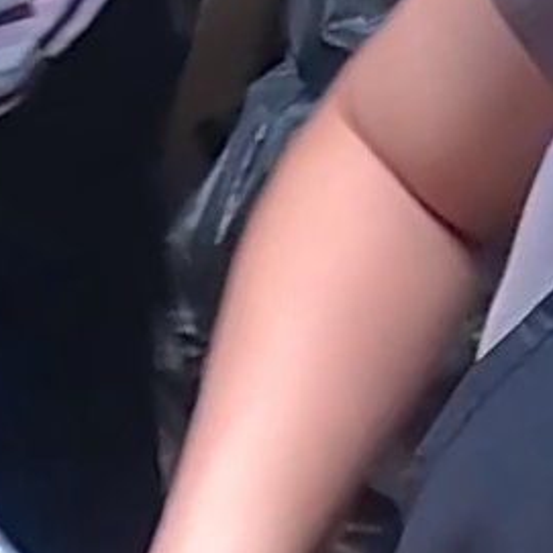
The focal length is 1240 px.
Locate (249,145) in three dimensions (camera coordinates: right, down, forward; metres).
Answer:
(-0.025, -0.123, 1.157)

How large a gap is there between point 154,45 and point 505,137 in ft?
3.292

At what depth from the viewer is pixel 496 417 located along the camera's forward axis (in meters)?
0.251

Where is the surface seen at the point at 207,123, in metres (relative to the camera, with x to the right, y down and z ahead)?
(-0.082, -0.181, 1.456)

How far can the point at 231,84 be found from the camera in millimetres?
1462

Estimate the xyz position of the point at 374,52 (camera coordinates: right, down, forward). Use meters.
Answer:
(0.032, -0.073, 0.400)

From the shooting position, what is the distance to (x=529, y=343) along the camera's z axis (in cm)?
24.5

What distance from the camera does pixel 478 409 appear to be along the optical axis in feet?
0.845

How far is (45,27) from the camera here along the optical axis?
71.6cm

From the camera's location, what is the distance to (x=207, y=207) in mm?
1251

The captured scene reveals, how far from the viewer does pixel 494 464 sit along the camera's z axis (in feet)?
0.827

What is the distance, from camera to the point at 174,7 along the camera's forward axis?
132.4 centimetres

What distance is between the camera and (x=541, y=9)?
29.9 cm
